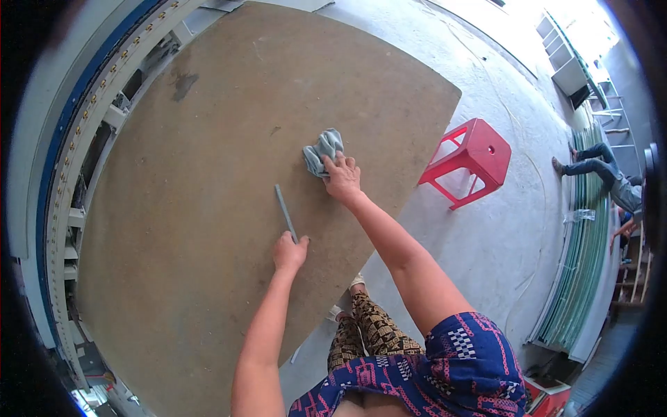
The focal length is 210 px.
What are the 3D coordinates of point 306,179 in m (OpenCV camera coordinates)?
(-0.079, -0.053, 0.582)

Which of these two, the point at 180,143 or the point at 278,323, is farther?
the point at 180,143

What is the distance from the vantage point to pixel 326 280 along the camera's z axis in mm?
539

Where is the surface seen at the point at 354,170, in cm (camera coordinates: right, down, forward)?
(4.7, -6.8, 52.5)

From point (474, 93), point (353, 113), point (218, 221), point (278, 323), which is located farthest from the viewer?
point (474, 93)

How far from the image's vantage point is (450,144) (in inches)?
48.36

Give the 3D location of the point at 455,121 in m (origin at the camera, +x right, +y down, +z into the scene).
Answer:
(0.888, -0.563, 1.315)

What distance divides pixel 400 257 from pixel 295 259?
0.216 m

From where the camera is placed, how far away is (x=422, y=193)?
119.1 centimetres

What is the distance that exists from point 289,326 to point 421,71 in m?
0.972

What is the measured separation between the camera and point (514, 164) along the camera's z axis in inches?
52.40

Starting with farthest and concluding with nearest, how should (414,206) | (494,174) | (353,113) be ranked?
(414,206)
(494,174)
(353,113)

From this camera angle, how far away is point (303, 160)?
0.585 m

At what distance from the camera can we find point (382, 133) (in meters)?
0.604

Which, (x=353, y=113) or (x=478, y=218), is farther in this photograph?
(x=478, y=218)

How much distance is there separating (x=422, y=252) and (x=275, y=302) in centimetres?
27.1

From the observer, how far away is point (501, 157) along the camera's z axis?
2.501 feet

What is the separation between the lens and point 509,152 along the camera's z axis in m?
0.772

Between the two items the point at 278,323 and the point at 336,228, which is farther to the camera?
the point at 336,228

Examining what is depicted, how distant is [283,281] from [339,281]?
201mm

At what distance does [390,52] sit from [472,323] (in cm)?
87.0

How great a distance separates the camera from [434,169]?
998 millimetres

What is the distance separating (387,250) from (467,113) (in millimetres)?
1526
